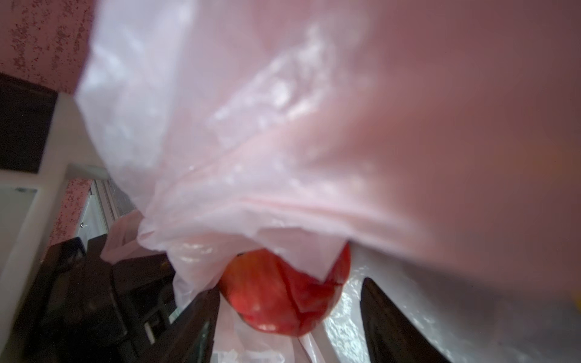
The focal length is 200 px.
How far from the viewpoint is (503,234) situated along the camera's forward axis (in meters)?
0.093

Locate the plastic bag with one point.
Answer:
(314, 141)

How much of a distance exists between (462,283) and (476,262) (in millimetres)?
12

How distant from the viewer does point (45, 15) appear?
262 mm

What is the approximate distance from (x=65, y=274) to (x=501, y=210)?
203mm

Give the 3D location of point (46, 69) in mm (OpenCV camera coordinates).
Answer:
(-341, -142, 289)

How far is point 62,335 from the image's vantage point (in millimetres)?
74

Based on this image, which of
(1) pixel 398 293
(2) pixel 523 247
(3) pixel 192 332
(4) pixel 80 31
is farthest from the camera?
(4) pixel 80 31

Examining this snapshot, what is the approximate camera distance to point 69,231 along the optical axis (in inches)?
17.69

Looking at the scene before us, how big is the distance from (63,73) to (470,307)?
50.8 cm

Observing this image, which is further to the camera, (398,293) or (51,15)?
(51,15)

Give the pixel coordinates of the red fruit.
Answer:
[283, 299]

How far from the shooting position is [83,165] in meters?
0.080

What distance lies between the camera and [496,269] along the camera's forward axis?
0.094m

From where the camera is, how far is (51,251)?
113 mm

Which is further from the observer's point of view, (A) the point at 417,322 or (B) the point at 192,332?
(A) the point at 417,322

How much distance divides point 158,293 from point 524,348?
0.163m

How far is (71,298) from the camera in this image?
0.269 feet

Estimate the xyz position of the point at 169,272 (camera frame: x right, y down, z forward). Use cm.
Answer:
(-5.6, 4.3, 9.8)
